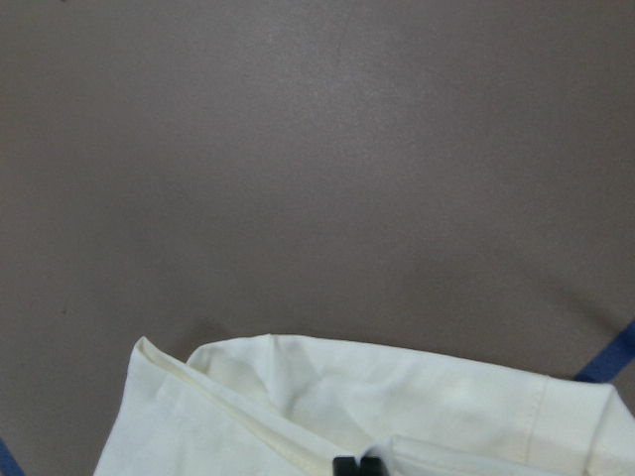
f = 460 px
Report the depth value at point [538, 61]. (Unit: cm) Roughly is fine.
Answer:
20 cm.
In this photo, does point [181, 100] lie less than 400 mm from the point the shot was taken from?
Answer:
yep
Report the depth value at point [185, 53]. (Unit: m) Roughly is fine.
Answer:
Close to 0.24 m.
